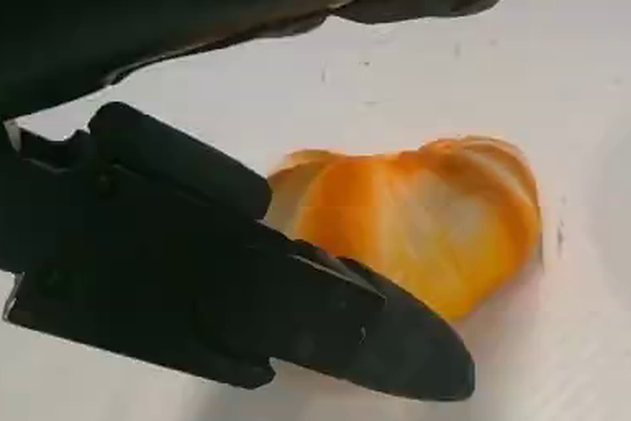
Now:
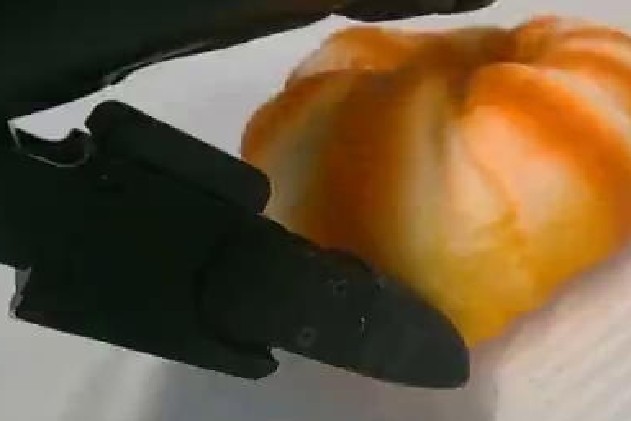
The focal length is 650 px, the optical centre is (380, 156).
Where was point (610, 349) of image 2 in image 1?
[513, 344]
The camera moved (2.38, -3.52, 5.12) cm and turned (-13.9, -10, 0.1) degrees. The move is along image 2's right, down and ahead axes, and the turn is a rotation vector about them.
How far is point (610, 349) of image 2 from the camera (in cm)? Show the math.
Match in image 1: (513, 344)
Lens distortion: small
Corrected for the turn = (513, 344) rotated by (13.9, 10, -0.1) degrees = (630, 186)
Disparity in y = 186 - 349 = -163 px
Pixels from centre = 186 - 156 = 30 px
Depth = (focal length * move down - pixels from centre * move ahead) / disparity = (650 * (-3.52) - 30 * 5.12) / (-163) = (-2288 - 153.6) / (-163) = -2441.6 / (-163) = 15.0 cm
